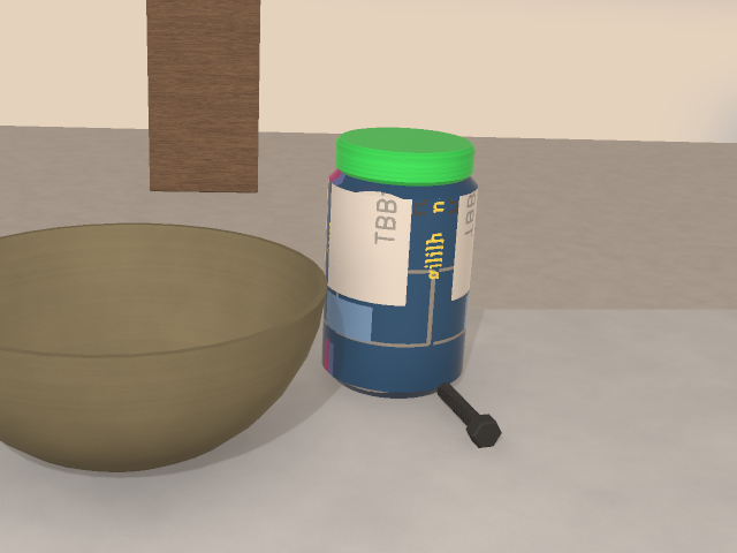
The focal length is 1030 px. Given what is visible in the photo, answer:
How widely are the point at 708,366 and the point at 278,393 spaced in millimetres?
261

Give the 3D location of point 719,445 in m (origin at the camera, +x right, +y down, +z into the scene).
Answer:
(0.159, 0.076, 0.464)

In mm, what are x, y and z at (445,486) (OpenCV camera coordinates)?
(31, 85, 417)

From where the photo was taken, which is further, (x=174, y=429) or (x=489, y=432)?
(x=489, y=432)

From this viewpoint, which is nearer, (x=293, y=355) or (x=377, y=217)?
(x=293, y=355)

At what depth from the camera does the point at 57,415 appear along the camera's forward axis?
361 millimetres

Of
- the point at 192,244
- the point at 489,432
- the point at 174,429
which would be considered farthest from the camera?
the point at 192,244

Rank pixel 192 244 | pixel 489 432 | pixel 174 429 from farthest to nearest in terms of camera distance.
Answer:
pixel 192 244
pixel 489 432
pixel 174 429

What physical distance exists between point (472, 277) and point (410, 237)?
2395 mm

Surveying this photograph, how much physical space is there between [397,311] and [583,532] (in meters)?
0.135

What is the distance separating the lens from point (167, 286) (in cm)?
50.7

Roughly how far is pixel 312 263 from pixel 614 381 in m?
0.176

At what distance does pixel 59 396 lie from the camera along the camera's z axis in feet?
1.165

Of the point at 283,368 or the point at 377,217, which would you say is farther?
the point at 377,217

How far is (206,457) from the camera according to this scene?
430 millimetres

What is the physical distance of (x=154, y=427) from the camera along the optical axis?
0.371 metres

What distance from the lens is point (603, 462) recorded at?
0.443m

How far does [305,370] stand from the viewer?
520 mm

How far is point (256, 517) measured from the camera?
15.28 inches

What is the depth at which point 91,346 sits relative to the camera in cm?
49.2

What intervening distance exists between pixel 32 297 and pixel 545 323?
0.945 ft

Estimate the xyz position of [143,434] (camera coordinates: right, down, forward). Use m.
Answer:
(-0.082, 0.057, 0.372)

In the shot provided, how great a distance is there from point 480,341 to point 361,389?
4.05 inches
